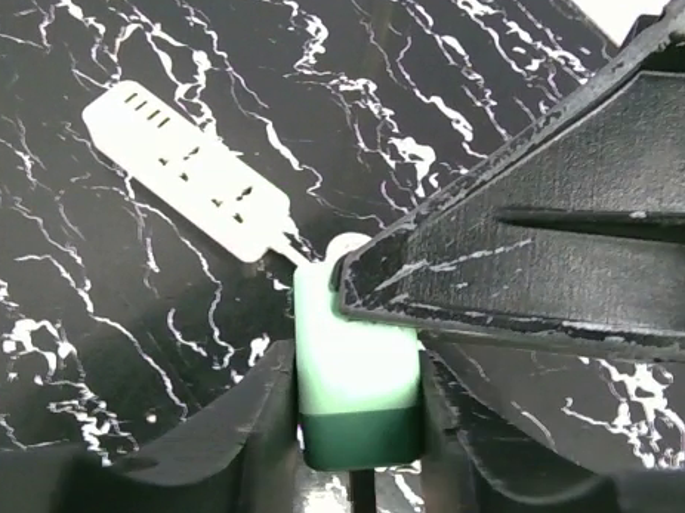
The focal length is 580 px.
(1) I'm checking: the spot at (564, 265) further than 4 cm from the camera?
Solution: Yep.
